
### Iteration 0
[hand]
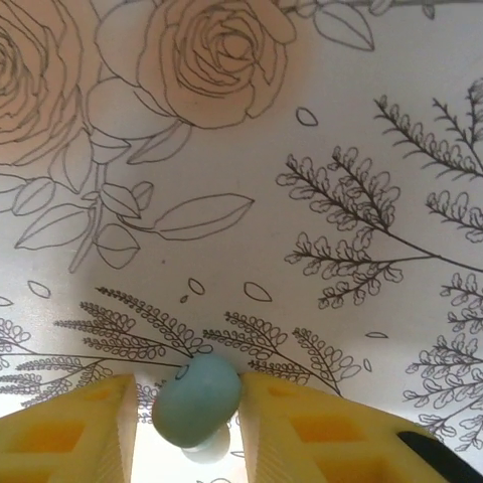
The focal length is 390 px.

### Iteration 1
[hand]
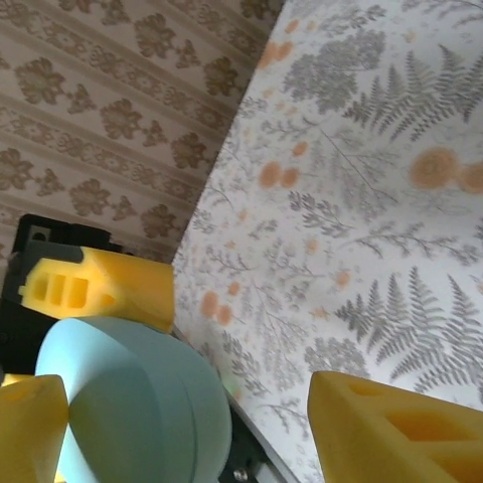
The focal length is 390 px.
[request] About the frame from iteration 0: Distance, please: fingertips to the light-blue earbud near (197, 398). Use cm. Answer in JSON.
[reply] {"answer_cm": 1.0}
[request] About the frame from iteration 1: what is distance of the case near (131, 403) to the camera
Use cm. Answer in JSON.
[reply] {"answer_cm": 8.2}
